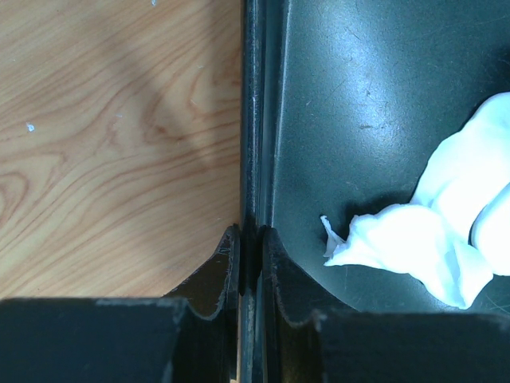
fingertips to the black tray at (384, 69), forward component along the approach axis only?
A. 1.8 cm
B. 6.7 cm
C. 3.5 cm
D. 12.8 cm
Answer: C
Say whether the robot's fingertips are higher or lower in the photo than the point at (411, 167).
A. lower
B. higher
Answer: A
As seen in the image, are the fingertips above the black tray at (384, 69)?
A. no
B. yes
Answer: A
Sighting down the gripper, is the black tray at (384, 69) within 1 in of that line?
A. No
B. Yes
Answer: A
